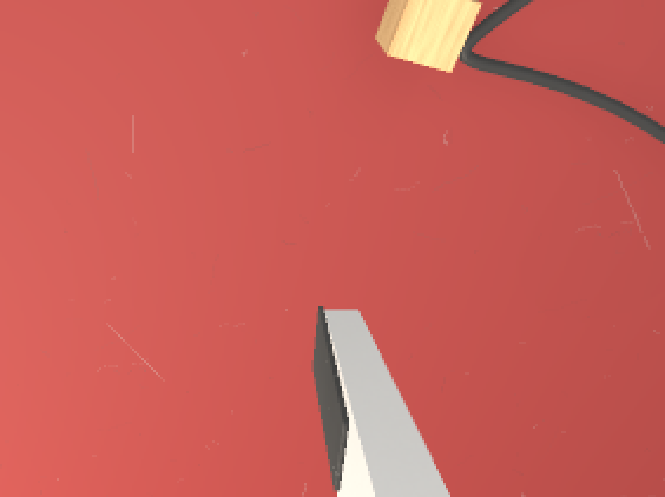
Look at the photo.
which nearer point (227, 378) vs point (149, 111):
point (149, 111)
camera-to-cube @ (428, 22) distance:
27 cm
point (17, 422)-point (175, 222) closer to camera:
point (175, 222)
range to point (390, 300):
37 cm
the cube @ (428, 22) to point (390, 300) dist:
16 cm
